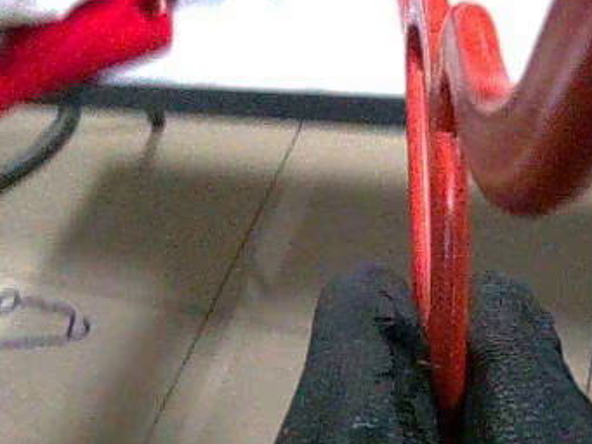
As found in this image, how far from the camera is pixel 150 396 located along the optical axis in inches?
37.64

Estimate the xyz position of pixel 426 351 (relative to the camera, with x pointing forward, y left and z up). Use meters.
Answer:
(0.070, -0.013, -0.013)

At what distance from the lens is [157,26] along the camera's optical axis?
10.15 inches

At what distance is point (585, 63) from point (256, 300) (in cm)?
94.9

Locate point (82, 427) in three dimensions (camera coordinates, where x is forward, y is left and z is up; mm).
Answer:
(963, 281, -274)

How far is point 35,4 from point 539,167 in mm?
231

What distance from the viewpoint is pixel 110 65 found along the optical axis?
0.264m

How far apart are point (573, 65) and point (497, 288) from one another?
3.6cm

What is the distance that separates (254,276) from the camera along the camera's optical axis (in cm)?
101.0

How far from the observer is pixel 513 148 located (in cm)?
5.5

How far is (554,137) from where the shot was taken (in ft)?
0.165

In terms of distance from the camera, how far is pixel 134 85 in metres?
0.262

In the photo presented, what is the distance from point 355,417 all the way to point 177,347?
3.123 feet

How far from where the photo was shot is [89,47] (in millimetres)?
257

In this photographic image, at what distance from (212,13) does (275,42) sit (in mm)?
34

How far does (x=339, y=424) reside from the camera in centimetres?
6.0

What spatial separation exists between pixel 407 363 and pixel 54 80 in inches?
9.18

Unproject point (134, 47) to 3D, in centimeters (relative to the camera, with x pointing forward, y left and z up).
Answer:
(25.9, 5.7, 6.2)
